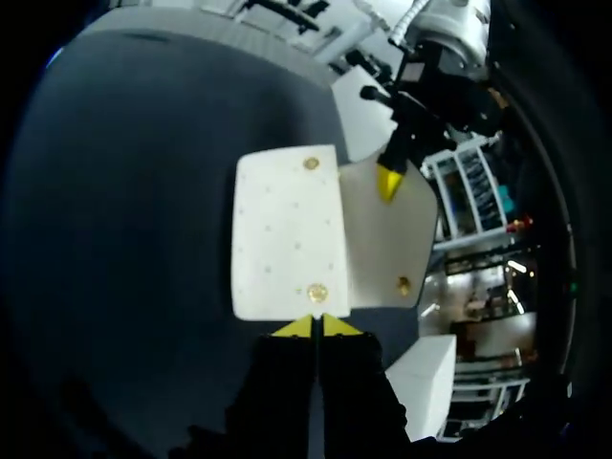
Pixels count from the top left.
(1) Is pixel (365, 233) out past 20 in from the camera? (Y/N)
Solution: N
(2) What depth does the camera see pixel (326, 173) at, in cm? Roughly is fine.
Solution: roughly 23 cm
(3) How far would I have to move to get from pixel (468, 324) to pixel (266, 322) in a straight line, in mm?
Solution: roughly 4538 mm
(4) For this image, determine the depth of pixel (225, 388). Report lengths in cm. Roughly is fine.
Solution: roughly 19 cm
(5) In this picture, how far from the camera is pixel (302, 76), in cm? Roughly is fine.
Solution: roughly 50 cm
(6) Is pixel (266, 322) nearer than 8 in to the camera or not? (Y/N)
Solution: N
